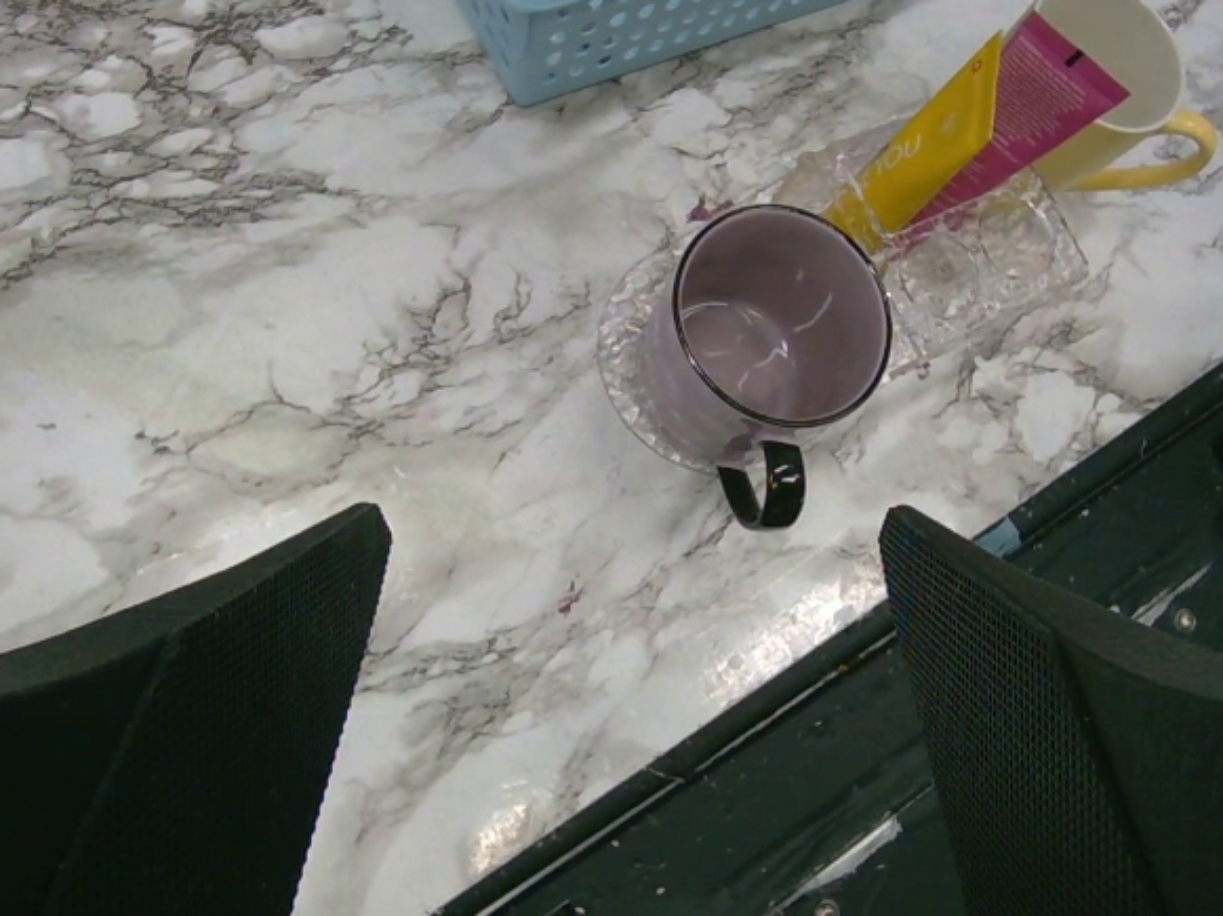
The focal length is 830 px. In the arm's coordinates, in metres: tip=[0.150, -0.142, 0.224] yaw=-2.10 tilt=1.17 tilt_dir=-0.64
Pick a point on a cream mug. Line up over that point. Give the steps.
Cream mug: at (1099, 15)
Spot straight below the gripper: (530, 601)
Error right in the picture ≈ 0.245 m
Error up in the picture ≈ 0.268 m
Picture right, in the arm's axes = (cos(yaw), sin(yaw)) = (cos(-2.10), sin(-2.10)) = (-0.505, -0.863)
Picture up, in the arm's axes = (-sin(yaw), cos(yaw)) = (0.863, -0.505)
Move = error right × picture right + error up × picture up = 0.245 × (-0.505, -0.863) + 0.268 × (0.863, -0.505) = (0.108, -0.347) m
New position = tip + move = (0.150, -0.142) + (0.108, -0.347) = (0.258, -0.489) m
Length of the move = √(0.108² + (-0.347)²) = 0.363 m
Lined up before moving (within 0.02 m)? 0.363 ≥ 0.02, so no
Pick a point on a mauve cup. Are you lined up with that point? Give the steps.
Mauve cup: at (769, 335)
Spot straight below the gripper: (530, 601)
Error right in the picture ≈ 0.105 m
Error up in the picture ≈ 0.124 m
Picture right, in the arm's axes = (cos(yaw), sin(yaw)) = (cos(-2.10), sin(-2.10)) = (-0.505, -0.863)
Picture up, in the arm's axes = (-sin(yaw), cos(yaw)) = (0.863, -0.505)
Move = error right × picture right + error up × picture up = 0.105 × (-0.505, -0.863) + 0.124 × (0.863, -0.505) = (0.054, -0.153) m
New position = tip + move = (0.150, -0.142) + (0.054, -0.153) = (0.204, -0.295) m
Length of the move = √(0.054² + (-0.153)²) = 0.162 m
Lined up (within 0.02 m)? 0.162 ≥ 0.02, so no
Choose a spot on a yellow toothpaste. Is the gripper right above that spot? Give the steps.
Yellow toothpaste: at (946, 135)
Spot straight below the gripper: (530, 601)
Error right in the picture ≈ 0.130 m
Error up in the picture ≈ 0.158 m
Picture right, in the arm's axes = (cos(yaw), sin(yaw)) = (cos(-2.10), sin(-2.10)) = (-0.505, -0.863)
Picture up, in the arm's axes = (-sin(yaw), cos(yaw)) = (0.863, -0.505)
Move = error right × picture right + error up × picture up = 0.130 × (-0.505, -0.863) + 0.158 × (0.863, -0.505) = (0.071, -0.192) m
New position = tip + move = (0.150, -0.142) + (0.071, -0.192) = (0.221, -0.334) m
Length of the move = √(0.071² + (-0.192)²) = 0.205 m
Lined up (within 0.02 m)? 0.205 ≥ 0.02, so no
